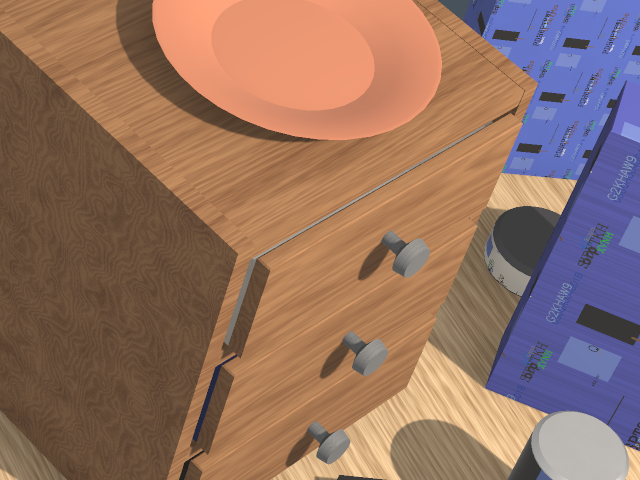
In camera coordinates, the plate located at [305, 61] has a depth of 1.3 m.
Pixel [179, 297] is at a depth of 1.2 m.
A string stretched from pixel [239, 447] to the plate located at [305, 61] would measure 0.3 m.
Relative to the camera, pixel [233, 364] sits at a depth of 1.2 m.
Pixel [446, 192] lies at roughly 1.3 m from the camera.
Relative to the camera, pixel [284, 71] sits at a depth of 1.3 m.
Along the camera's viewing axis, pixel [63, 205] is 1.3 m out.
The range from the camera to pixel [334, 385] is 1.4 m.
